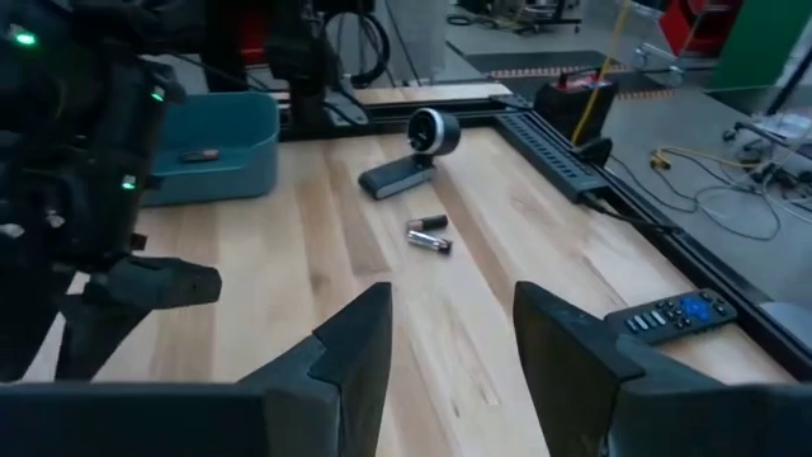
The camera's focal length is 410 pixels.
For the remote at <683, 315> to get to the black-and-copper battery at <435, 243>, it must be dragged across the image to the left.
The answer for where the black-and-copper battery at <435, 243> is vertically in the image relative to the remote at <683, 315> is up.
